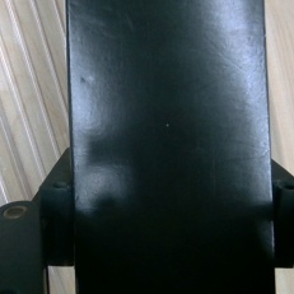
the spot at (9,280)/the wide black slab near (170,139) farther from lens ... The wide black slab near (170,139)
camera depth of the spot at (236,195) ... 7.2 cm
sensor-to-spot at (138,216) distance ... 7.1 cm
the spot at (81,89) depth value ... 7.0 cm
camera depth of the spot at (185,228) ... 7.1 cm
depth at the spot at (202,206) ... 7.1 cm
